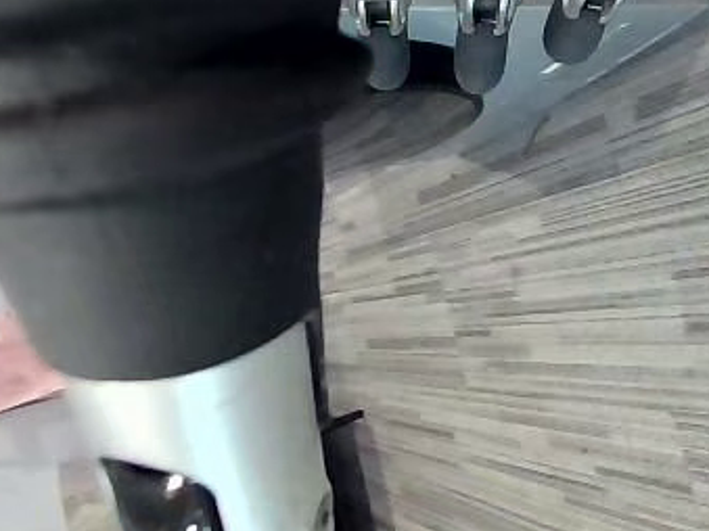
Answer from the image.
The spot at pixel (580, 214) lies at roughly 921 mm from the camera.
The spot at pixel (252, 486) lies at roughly 106 mm from the camera.
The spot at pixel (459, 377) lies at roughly 1316 mm from the camera.
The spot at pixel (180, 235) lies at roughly 72 mm from the camera.
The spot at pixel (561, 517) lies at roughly 1112 mm from the camera.
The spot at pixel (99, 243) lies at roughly 71 mm from the camera.
